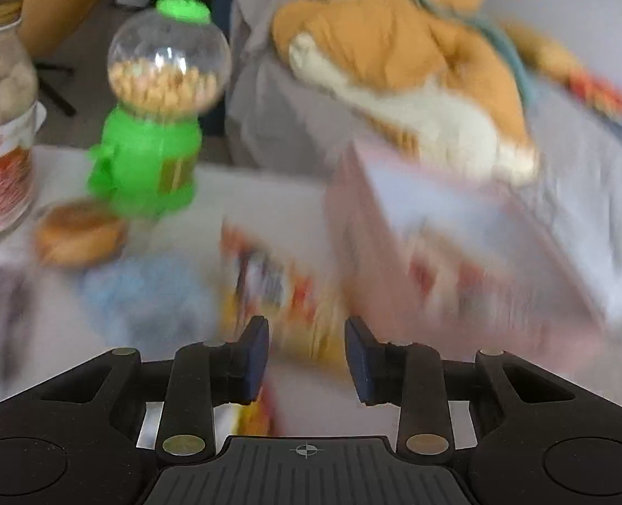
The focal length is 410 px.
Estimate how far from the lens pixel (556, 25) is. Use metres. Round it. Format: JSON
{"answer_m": 1.08}
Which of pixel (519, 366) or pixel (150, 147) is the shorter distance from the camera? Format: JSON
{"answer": "pixel (519, 366)"}
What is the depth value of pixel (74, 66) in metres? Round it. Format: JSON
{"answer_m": 1.56}
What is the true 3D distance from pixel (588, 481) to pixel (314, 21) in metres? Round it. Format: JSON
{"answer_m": 1.00}
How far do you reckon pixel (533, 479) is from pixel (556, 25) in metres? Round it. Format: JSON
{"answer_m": 1.54}
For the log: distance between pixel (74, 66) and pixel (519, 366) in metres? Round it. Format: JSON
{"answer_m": 2.08}
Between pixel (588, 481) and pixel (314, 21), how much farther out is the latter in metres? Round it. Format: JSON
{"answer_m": 0.82}
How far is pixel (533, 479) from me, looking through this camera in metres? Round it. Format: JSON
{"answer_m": 0.05}
